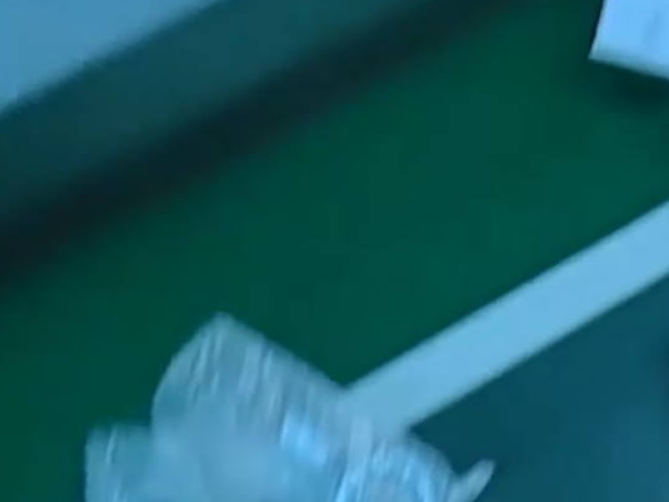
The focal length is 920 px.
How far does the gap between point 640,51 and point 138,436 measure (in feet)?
1.280

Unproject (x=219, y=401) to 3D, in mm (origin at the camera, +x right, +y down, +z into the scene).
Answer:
(-65, 91, 579)

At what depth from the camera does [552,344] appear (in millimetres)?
611

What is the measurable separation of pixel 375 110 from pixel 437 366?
19.4cm

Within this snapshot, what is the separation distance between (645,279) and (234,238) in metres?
0.311

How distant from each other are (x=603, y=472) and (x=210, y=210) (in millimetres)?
349

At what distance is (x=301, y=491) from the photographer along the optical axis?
566 mm

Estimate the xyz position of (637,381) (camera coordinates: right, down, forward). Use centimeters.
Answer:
(20.9, 8.9, 61.3)

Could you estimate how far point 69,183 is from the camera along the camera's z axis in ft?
2.402

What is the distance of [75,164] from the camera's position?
2.388 feet

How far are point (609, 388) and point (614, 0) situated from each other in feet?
0.842

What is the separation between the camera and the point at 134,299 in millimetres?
758

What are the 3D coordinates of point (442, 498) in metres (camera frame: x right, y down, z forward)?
(0.062, 0.145, 0.532)

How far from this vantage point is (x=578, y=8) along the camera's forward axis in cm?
62.7

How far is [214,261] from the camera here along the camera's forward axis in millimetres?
747

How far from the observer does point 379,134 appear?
2.273ft

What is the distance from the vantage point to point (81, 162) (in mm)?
727
